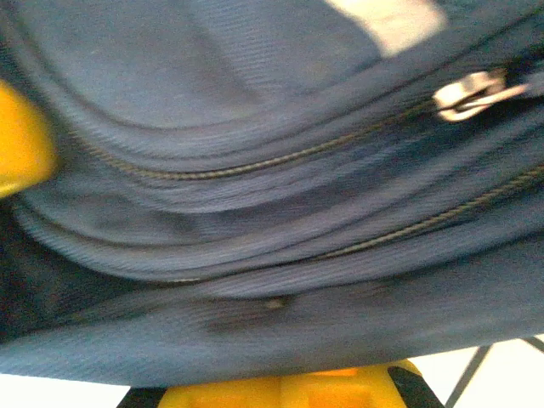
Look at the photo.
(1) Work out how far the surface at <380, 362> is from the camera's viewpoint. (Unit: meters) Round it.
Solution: about 0.06 meters
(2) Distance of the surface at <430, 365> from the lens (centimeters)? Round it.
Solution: about 14 centimeters
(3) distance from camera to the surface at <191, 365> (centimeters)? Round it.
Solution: about 6 centimeters
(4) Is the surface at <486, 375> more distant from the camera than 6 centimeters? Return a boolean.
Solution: true
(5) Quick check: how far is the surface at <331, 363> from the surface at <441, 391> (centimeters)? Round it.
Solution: about 10 centimeters
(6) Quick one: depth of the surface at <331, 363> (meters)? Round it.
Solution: about 0.07 meters
